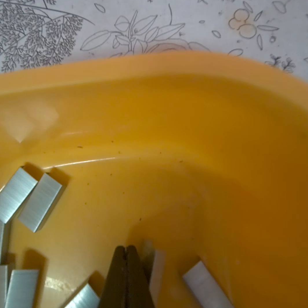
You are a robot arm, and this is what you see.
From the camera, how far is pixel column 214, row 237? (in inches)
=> The depth is 4.1in.
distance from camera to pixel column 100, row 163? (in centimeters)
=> Roughly 10.3cm from the viewpoint.
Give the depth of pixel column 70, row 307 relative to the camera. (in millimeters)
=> About 93mm.
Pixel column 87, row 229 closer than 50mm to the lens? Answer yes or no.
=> No
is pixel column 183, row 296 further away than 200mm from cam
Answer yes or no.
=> No
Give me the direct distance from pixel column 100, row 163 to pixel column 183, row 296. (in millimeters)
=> The distance is about 75mm.
